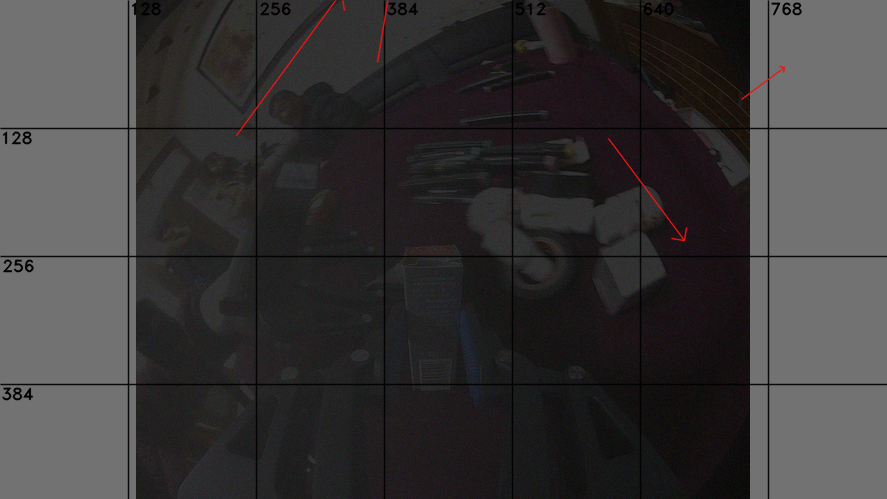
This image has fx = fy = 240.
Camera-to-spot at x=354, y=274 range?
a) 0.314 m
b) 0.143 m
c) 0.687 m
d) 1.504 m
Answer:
a
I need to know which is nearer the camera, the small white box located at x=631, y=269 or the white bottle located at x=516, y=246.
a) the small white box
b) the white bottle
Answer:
a
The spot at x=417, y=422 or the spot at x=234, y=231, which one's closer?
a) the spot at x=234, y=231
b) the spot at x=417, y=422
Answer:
b
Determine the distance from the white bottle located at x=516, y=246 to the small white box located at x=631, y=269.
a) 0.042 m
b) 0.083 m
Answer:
b
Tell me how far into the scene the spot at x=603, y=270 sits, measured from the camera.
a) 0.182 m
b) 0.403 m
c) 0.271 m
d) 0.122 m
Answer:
d
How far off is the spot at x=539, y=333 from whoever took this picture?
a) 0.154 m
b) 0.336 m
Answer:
a
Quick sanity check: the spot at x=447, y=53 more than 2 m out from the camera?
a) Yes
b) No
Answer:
b
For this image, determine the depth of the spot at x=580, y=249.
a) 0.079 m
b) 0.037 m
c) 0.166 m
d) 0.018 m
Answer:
c
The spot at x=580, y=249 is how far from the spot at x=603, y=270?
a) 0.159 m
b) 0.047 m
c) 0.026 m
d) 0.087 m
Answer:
b
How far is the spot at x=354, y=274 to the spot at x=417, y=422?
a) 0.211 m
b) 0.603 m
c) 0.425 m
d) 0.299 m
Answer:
a
